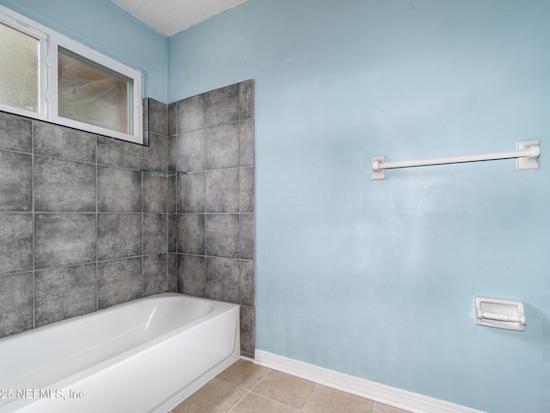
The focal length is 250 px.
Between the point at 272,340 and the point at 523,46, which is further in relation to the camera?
the point at 272,340

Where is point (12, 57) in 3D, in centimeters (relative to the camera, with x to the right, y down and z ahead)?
(-143, -81, 146)

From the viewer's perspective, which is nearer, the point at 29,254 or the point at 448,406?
the point at 448,406

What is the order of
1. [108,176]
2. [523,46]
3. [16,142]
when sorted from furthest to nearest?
[108,176]
[16,142]
[523,46]

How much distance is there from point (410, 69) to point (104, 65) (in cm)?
199

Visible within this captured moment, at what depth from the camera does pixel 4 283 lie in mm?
1349

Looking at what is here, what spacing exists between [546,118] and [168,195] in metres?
2.33

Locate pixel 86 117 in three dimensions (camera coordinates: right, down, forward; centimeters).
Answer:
(-123, -58, 173)

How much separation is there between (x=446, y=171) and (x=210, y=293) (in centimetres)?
171

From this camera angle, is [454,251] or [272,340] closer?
[454,251]

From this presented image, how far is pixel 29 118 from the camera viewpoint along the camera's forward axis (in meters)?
1.44

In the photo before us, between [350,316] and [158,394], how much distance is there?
1024mm

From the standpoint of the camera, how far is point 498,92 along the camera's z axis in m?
1.07

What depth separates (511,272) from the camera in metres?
1.04

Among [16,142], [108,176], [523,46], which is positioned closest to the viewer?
[523,46]

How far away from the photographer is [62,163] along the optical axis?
156cm

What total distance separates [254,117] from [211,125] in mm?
379

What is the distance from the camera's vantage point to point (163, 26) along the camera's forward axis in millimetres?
2060

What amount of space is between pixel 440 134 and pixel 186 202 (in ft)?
5.79

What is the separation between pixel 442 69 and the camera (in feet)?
3.86

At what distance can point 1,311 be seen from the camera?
52.8 inches

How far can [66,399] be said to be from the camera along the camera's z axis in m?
0.93

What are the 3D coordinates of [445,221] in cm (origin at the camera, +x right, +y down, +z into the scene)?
(82, 7, 116)
